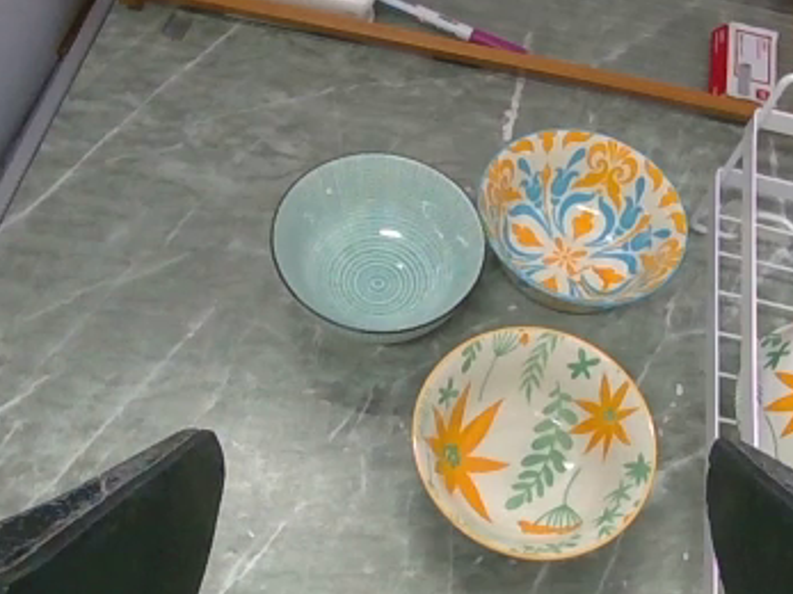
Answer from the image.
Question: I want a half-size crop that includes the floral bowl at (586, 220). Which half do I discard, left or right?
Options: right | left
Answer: left

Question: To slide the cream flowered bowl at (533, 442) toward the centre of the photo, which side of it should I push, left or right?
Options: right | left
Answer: right

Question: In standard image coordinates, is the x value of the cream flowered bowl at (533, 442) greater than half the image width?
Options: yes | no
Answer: yes

